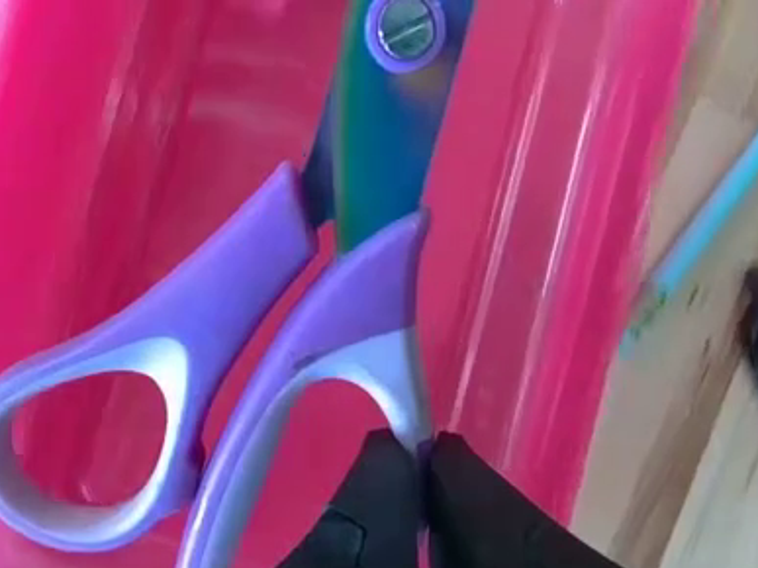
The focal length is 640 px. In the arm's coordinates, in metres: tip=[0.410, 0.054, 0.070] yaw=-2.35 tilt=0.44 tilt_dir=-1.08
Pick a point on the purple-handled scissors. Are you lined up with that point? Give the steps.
Purple-handled scissors: at (175, 339)
Spot straight below the gripper: (376, 443)
Offset right in the picture: about -0.042 m
Offset up in the picture: about 0.021 m
Picture right, in the arm's axes = (cos(yaw), sin(yaw)) = (cos(-2.35), sin(-2.35)) = (-0.703, -0.711)
Picture up, in the arm's axes = (-sin(yaw), cos(yaw)) = (0.711, -0.703)
Move = offset right * picture right + offset up * picture up = -0.042 * (-0.703, -0.711) + 0.021 * (0.711, -0.703) = (0.044, 0.015) m
New position = tip + move = (0.410, 0.054) + (0.044, 0.015) = (0.454, 0.069) m
Length of the move = sqrt(0.044^2 + 0.015^2) = 0.046 m
Lined up (within 0.02 m)? 0.046 >= 0.02, so no
